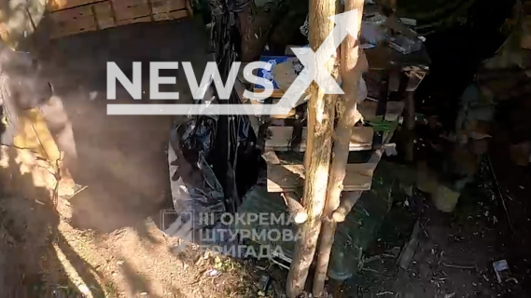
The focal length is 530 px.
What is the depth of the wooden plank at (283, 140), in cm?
259.6
